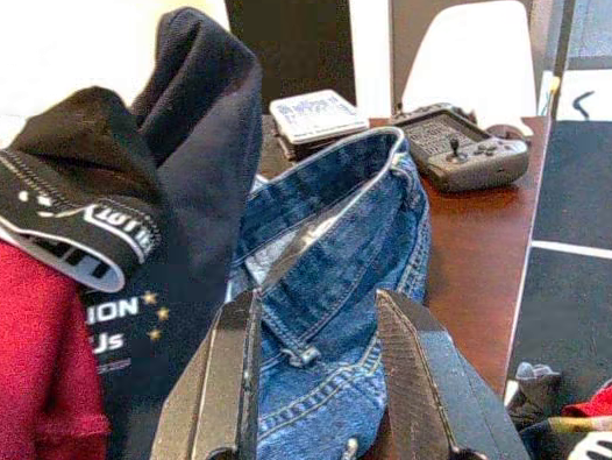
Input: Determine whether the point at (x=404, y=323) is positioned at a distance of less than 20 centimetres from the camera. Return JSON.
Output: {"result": true}
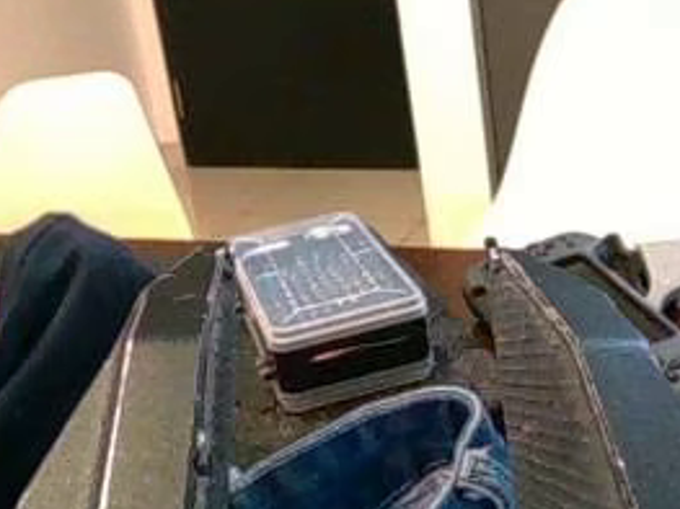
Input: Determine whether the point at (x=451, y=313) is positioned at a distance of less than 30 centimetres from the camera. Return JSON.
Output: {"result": false}
